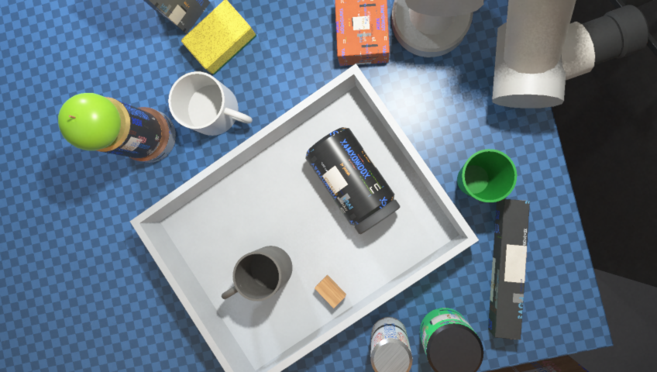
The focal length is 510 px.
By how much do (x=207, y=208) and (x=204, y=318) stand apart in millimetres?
172

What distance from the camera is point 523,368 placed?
1.003m

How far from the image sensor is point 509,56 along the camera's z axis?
25.26 inches

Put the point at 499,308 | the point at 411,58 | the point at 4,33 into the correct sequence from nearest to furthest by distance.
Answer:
the point at 499,308, the point at 411,58, the point at 4,33

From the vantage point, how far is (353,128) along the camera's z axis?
2.609 ft

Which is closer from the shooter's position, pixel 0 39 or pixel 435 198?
pixel 435 198

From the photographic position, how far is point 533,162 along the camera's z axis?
0.771 metres

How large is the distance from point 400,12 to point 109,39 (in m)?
0.474

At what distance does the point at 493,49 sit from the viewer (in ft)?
2.566

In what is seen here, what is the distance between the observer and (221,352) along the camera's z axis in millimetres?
730

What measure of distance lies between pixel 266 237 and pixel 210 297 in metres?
0.132

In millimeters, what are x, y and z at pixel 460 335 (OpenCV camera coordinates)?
(172, 195, 666)

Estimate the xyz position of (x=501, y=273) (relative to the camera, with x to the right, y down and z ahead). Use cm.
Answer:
(24.5, 12.5, 72.5)

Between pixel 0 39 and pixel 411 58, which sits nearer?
pixel 411 58

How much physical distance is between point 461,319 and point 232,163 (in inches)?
15.67

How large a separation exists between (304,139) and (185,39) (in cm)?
23.8

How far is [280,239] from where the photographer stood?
800 mm

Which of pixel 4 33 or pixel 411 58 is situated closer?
pixel 411 58

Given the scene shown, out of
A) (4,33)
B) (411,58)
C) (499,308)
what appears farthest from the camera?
(4,33)

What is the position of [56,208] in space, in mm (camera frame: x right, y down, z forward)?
(-447, 38, 839)

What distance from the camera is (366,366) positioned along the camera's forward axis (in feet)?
2.573

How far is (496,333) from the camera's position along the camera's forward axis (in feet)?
2.371

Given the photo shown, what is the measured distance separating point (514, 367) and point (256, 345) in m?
0.542
